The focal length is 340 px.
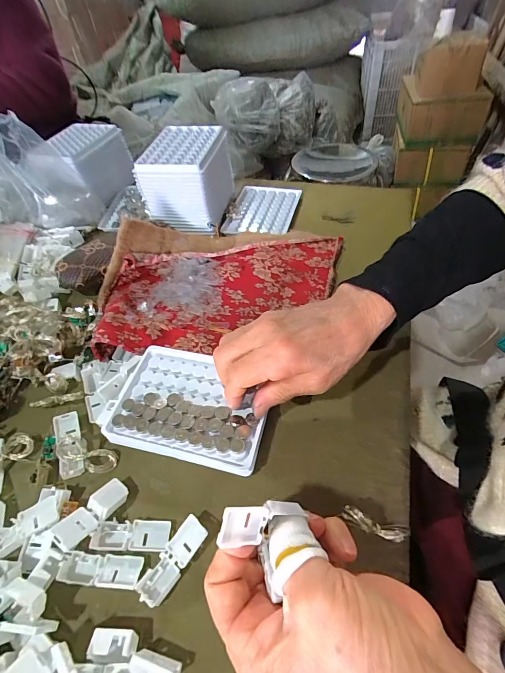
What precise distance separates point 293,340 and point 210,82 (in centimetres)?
172.7

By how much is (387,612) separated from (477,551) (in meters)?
0.144

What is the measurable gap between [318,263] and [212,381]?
202 millimetres

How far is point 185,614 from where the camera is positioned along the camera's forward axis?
22.4 centimetres

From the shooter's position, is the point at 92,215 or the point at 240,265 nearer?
the point at 240,265

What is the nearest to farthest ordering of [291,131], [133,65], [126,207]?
1. [126,207]
2. [291,131]
3. [133,65]

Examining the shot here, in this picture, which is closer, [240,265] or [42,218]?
[240,265]

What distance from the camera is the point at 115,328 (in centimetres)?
34.4

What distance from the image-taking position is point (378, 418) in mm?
299

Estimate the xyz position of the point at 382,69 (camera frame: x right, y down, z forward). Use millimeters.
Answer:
(828, -1700, 2196)

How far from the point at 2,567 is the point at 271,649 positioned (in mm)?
210

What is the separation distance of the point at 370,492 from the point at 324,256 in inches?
10.68

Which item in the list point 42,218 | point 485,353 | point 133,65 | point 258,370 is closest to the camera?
point 258,370

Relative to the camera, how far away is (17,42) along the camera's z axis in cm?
75.8

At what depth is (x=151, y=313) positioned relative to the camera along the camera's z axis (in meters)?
0.390

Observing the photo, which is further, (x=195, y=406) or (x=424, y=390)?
(x=424, y=390)

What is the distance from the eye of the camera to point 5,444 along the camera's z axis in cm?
30.0

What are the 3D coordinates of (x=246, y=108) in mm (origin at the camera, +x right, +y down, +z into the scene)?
(-23, -925, 1396)

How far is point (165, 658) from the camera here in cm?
21.1

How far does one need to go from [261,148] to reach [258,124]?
0.364 ft

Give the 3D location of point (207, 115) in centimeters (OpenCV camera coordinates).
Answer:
(-19.5, -96.2, 149.9)

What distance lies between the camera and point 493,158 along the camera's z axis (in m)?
0.304

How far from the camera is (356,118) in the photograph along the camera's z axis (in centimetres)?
228.3
